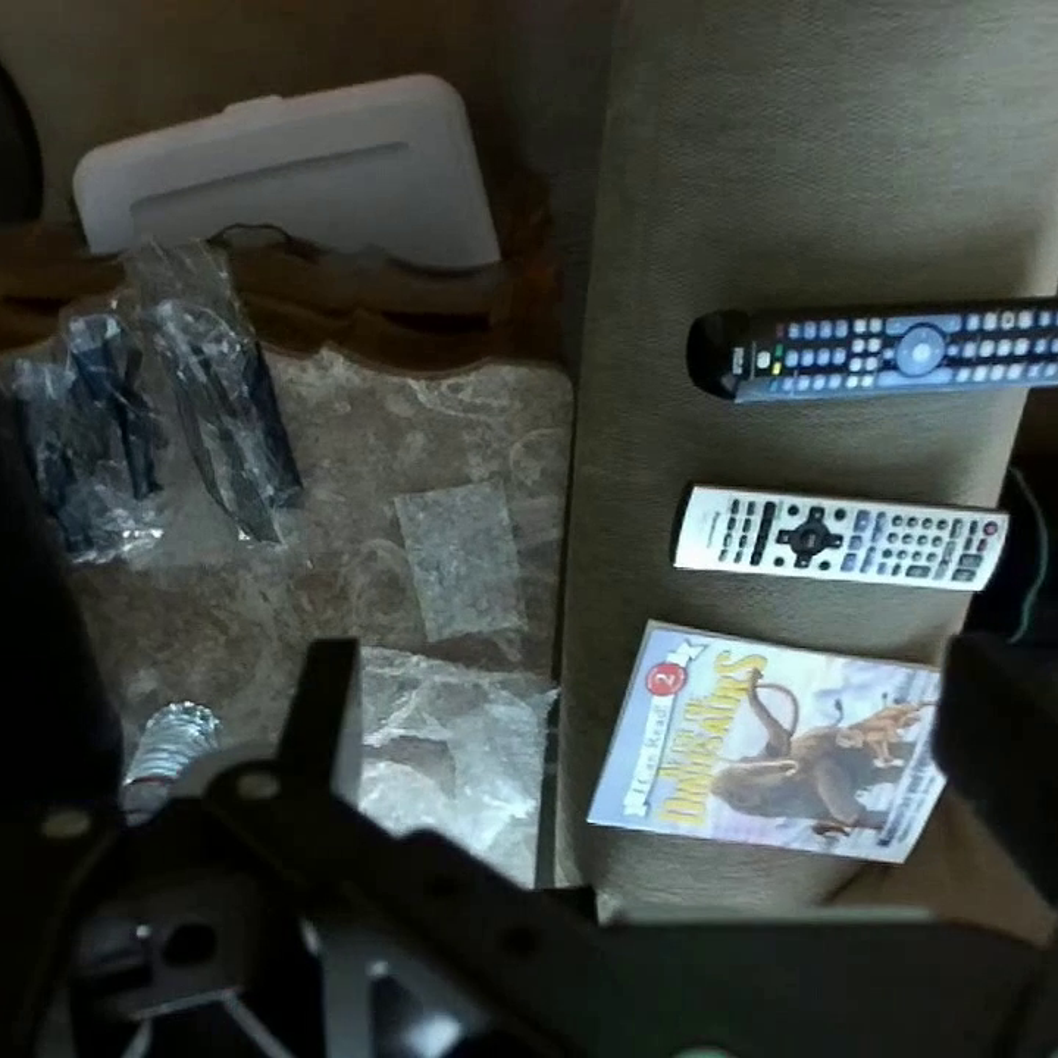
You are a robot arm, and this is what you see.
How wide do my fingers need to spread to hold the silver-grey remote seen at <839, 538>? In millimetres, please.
50 millimetres
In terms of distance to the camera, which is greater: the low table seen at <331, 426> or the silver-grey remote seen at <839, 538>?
the low table
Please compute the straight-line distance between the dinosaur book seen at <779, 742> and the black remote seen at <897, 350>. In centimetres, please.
26.5 centimetres
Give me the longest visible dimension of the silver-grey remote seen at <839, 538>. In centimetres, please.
19.3 centimetres
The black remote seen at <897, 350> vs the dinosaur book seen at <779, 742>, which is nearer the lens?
the black remote
